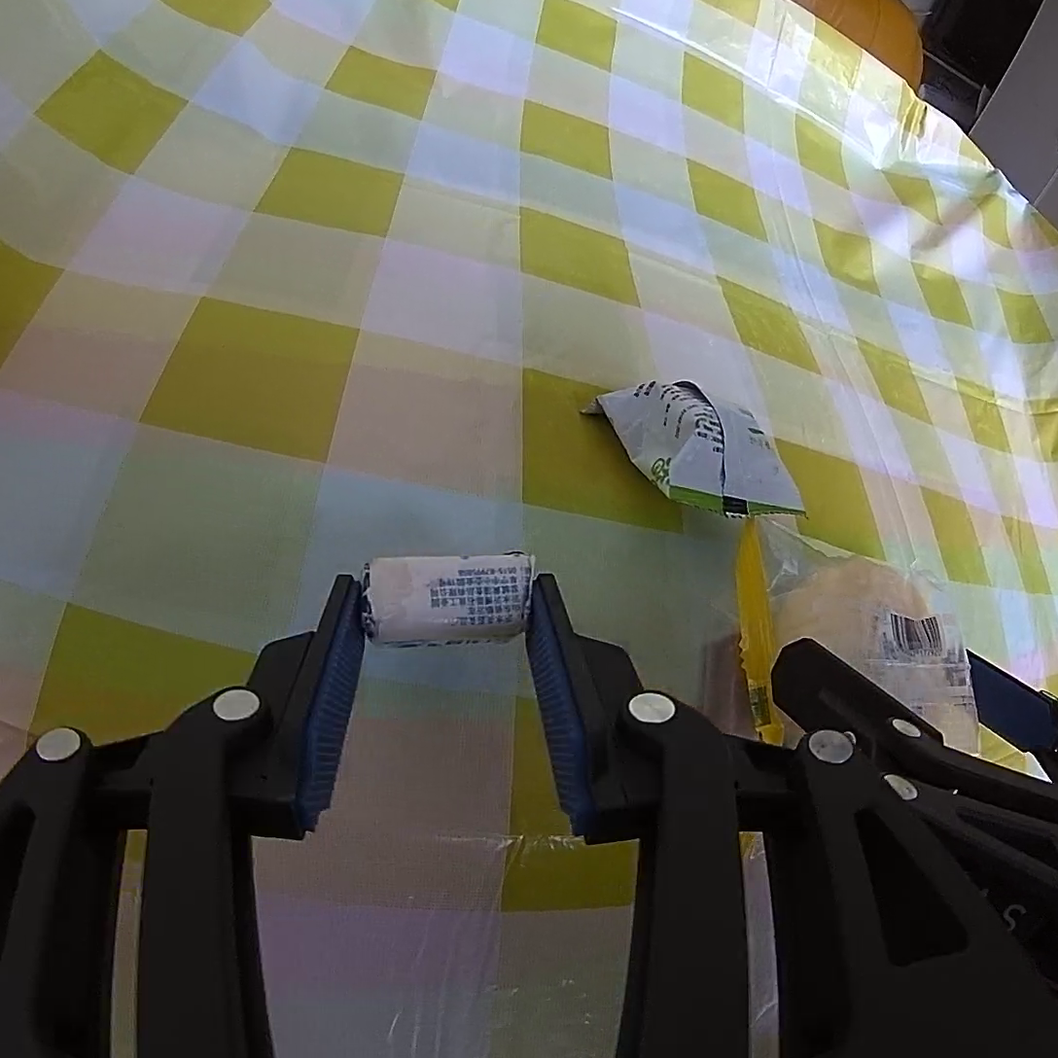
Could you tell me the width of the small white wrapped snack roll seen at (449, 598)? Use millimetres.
17 mm
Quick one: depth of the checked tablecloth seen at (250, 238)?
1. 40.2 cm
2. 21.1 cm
2
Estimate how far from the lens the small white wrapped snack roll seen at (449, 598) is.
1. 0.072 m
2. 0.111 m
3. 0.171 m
2
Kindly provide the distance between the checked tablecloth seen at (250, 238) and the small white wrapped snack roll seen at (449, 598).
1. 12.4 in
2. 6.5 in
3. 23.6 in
2
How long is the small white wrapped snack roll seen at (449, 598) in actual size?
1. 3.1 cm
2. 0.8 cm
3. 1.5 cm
1
